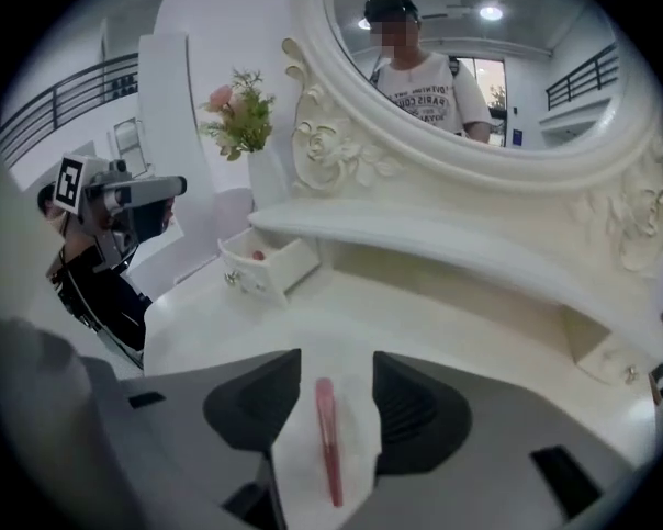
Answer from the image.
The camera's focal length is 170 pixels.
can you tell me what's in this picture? a gripper is over a white vanity table with a slim pink item between its dark fingers, an open little drawer, a vase of flowers and an ornate mirror reflecting a person in a cap.
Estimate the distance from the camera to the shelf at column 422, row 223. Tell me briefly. Close to 17.7 cm.
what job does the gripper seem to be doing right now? handling a slim pink item at a vanity
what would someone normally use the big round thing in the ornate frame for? it's a mirror, used for looking at your reflection.
